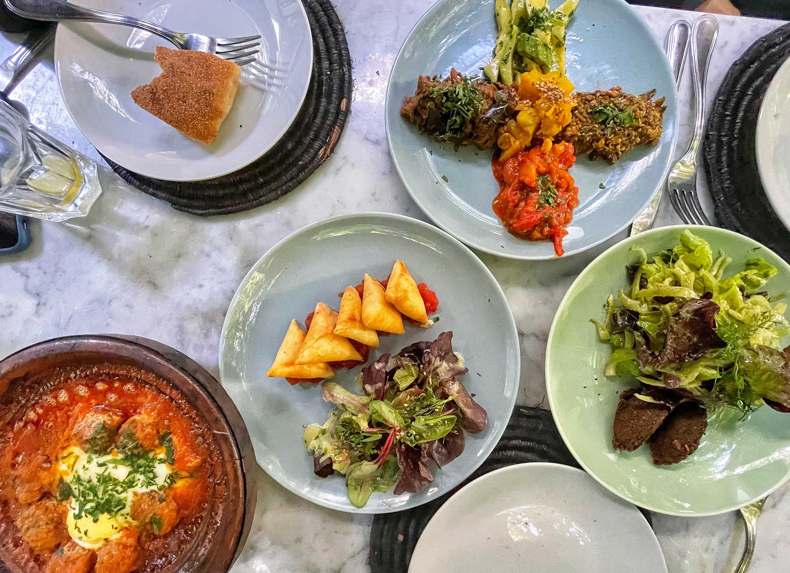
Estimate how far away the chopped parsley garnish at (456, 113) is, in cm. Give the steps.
Endpoints: (444, 87), (458, 137)
Real size ≈ 4.5 cm
Size in pixels = √((458 - 444)² + (137 - 87)²) = 52 px
Focal length ≈ 580 px
Distance from the camera = focal length × real size / size in pixels = 580 × 4.5 / 52 = 50.2 cm
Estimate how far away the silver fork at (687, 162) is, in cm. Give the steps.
Endpoints: (696, 18), (687, 224)
Real size ≈ 19.3 cm
Size in pixels = √((696 - 687)² + (224 - 18)²) = 206 px
Distance from the camera = focal length × real size / size in pixels = 580 × 19.3 / 206 = 54.3 cm
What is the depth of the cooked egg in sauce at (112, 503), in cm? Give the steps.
Endpoints: (60, 474), (173, 473)
Real size ≈ 7.6 cm
Size in pixels = √((173 - 60)² + (474 - 473)²) = 113 px
Distance from the camera = focal length × real size / size in pixels = 580 × 7.6 / 113 = 39.0 cm
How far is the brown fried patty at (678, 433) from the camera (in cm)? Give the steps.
Endpoints: (703, 407), (655, 464)
Real size ≈ 6.4 cm
Size in pixels = √((703 - 655)² + (464 - 407)²) = 75 px
Distance from the camera = focal length × real size / size in pixels = 580 × 6.4 / 75 = 49.5 cm
